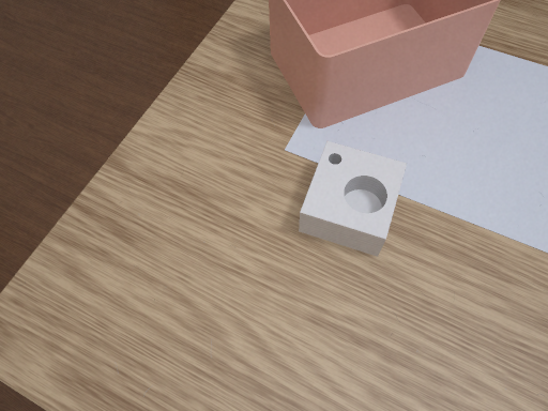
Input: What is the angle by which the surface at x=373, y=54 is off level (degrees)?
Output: 90°
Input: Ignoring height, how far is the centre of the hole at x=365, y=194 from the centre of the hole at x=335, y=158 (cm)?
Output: 4.0 cm
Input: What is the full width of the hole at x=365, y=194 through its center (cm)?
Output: 3.4 cm
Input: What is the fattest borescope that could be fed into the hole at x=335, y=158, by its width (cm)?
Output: 1.1 cm
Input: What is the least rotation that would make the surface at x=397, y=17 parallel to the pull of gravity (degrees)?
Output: 90°
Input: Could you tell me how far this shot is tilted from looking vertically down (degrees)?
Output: 28°
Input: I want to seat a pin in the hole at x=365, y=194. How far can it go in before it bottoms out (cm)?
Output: 2.3 cm
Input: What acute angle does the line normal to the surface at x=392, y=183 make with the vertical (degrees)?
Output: 0°
